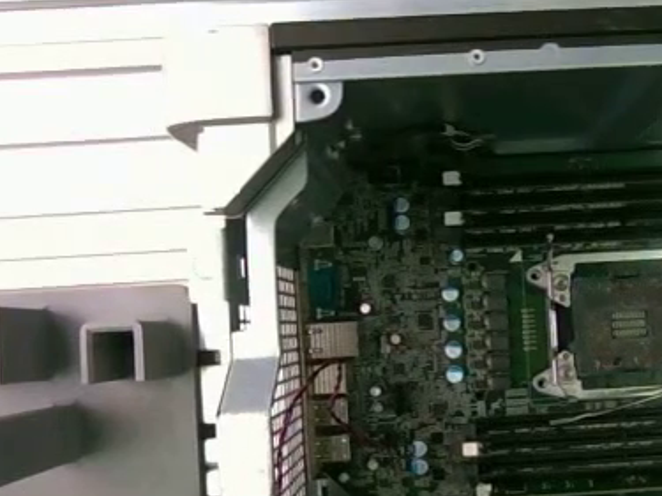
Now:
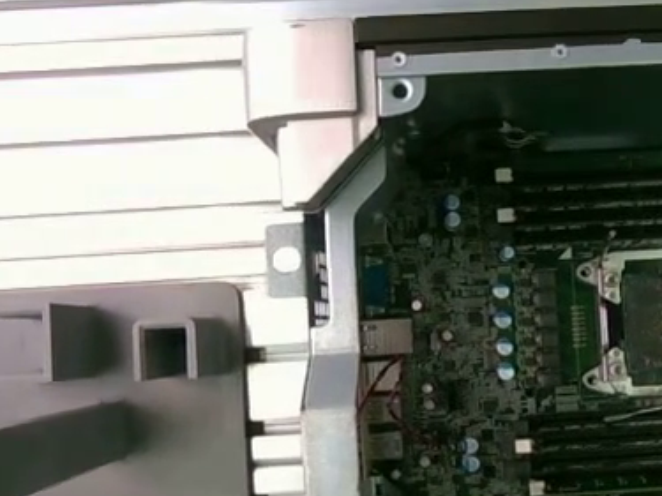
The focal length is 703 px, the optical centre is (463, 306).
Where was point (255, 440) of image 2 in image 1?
[207, 443]
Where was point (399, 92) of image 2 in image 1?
[317, 97]
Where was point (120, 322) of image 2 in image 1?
[70, 325]
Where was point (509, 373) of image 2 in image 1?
[458, 376]
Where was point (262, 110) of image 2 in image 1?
[179, 115]
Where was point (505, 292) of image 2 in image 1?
[454, 294]
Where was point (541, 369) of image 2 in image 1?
[490, 372]
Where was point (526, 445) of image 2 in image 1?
[473, 448]
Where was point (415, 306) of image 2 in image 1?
[364, 309]
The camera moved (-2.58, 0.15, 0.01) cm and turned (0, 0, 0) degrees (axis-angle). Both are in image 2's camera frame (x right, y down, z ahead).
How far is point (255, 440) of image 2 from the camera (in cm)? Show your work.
Same point in image 1: (207, 443)
Lens distortion: small
Corrected for the turn = (207, 443) rotated by (0, 0, 0) degrees = (207, 443)
Parallax in x = 207 - 255 = -48 px
Pixels from centre = 207 - 463 = -256 px
Depth = (focal length * move right - pixels from centre * move ahead) / parallax = (703 * (-2.58) - (-256) * 0.01) / (-48) = (-1813.74 - (-2.56)) / (-48) = -1811.18 / (-48) = 37.7 cm
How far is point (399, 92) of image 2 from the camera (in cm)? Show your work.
Same point in image 1: (317, 97)
Lens distortion: small
Corrected for the turn = (317, 97) rotated by (0, 0, 0) degrees = (317, 97)
Parallax in x = 317 - 399 = -82 px
Pixels from centre = 317 - 463 = -146 px
Depth = (focal length * move right - pixels from centre * move ahead) / parallax = (703 * (-2.58) - (-146) * 0.01) / (-82) = (-1813.74 - (-1.46)) / (-82) = -1812.28 / (-82) = 22.1 cm
